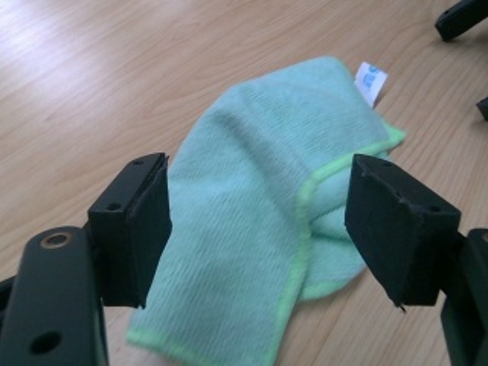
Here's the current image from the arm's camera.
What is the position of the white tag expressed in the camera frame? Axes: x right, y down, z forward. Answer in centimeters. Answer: (9.5, -7.6, 23.6)
